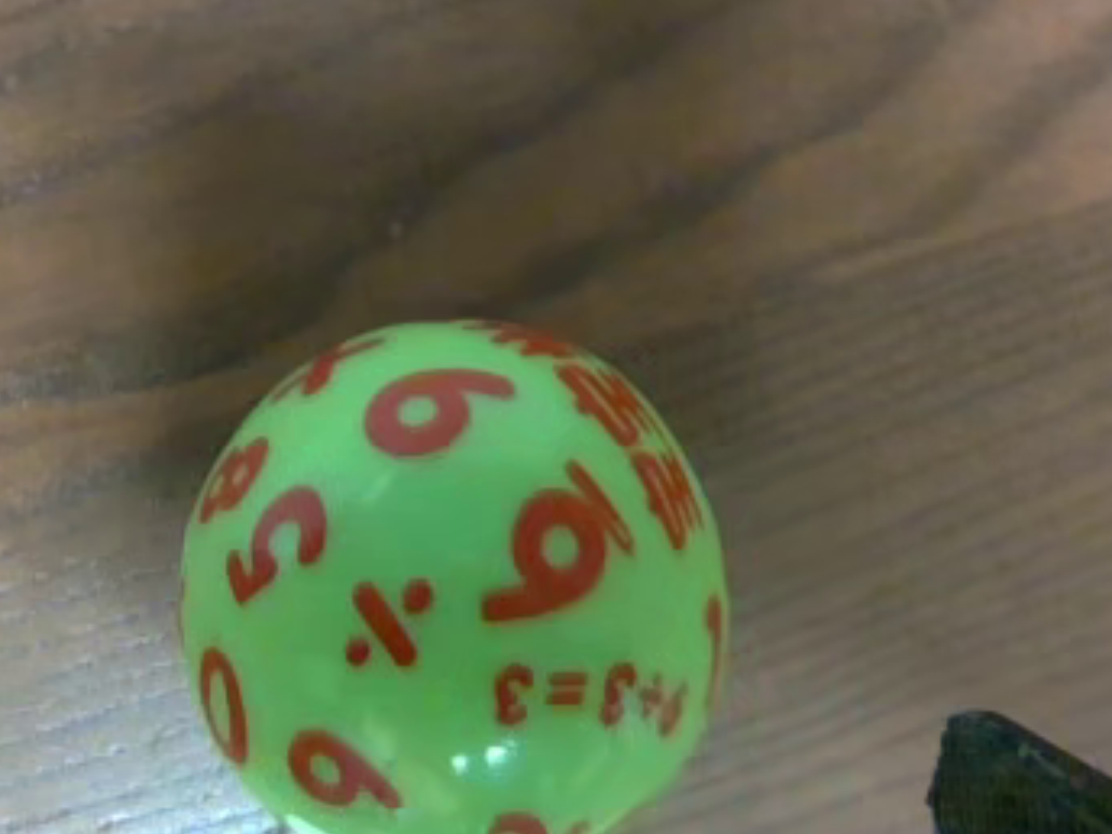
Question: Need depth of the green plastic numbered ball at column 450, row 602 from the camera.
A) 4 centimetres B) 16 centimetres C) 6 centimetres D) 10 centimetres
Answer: D) 10 centimetres

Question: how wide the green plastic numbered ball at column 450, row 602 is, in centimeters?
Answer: 6 centimetres

